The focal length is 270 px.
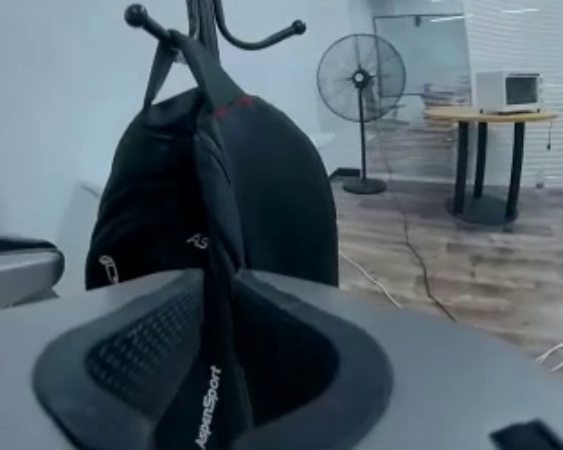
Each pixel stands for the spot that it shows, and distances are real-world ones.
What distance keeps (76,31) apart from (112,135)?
0.426 m

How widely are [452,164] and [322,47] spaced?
5.682ft

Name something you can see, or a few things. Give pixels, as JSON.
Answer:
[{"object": "backpack", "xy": [225, 188]}]

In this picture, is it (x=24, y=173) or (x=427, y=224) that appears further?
(x=427, y=224)

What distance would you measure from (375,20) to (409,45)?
0.459m

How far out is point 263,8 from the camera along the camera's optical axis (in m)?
1.476

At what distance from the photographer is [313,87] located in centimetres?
223.9

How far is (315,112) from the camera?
7.596 feet

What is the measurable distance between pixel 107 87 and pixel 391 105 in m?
2.603

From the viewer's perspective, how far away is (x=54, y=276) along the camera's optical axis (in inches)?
5.80

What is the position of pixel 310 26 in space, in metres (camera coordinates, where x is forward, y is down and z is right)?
(2.055, -1.765, 0.343)

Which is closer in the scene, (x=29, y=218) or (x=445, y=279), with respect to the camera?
(x=29, y=218)

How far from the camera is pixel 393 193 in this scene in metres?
2.453

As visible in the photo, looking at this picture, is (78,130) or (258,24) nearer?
(78,130)

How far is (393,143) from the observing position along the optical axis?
9.168 ft

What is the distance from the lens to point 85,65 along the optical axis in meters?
0.685

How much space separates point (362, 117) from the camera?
2.465 meters

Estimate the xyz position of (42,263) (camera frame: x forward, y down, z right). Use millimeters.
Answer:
(136, 35, -146)
